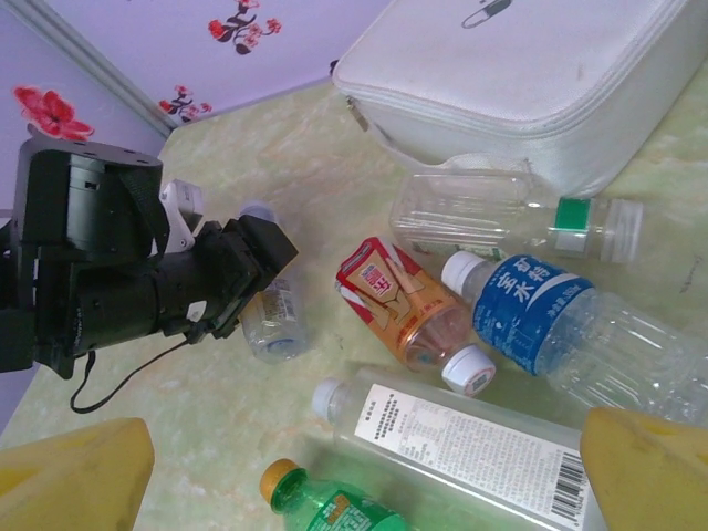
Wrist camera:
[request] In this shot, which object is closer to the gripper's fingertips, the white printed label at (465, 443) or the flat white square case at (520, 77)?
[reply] the white printed label
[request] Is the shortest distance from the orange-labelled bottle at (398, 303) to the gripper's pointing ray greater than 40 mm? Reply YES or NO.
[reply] YES
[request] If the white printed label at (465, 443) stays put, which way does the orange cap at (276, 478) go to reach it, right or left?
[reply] right
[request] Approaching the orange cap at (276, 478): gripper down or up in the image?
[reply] down
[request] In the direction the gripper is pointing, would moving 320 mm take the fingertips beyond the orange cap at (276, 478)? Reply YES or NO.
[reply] YES
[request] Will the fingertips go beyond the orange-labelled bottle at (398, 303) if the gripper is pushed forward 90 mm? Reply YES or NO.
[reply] NO
